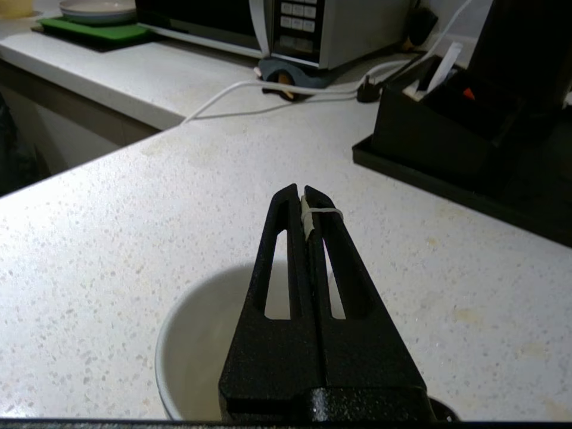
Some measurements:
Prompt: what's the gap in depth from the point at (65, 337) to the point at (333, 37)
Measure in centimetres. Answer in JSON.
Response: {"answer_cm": 36.7}

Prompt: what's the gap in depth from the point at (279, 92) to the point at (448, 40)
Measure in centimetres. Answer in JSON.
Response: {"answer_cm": 20.4}

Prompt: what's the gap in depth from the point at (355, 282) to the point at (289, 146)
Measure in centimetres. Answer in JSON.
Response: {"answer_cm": 37.7}

